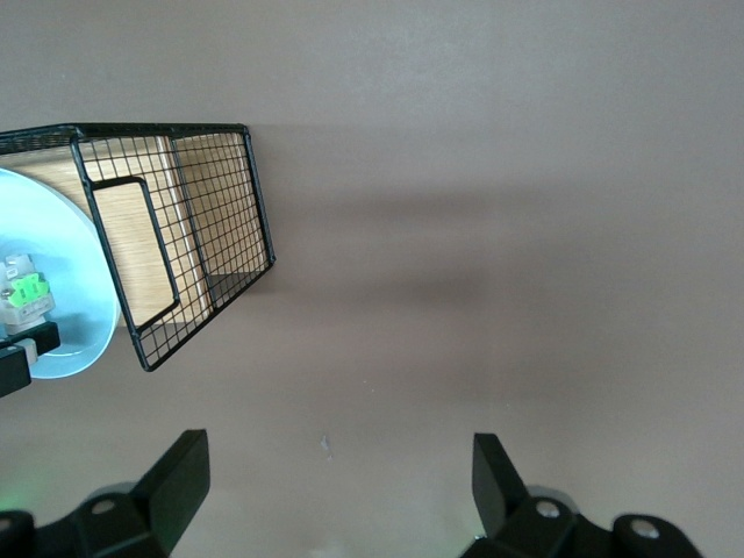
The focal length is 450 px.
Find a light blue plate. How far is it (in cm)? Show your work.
Location: (44, 227)
Edges: (33, 180), (82, 368)
Size in the image = √((82 - 33)² + (368 - 180)²) = 194 px
Physical size ≈ 16.0 cm
Depth = focal length · physical size / size in the image = 450 · 16.0 / 194 = 37.1 cm
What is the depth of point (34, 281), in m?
0.379
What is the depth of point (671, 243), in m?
0.462
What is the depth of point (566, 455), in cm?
56.8
